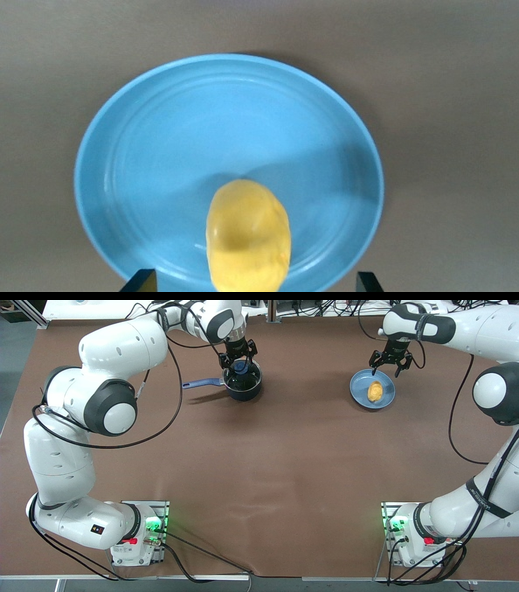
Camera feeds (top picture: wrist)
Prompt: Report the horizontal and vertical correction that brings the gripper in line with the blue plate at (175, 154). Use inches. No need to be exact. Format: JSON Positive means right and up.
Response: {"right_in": -2, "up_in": 2}

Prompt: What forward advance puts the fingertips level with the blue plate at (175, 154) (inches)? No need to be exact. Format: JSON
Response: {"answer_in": 3}

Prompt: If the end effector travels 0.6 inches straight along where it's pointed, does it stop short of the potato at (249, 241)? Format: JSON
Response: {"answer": true}

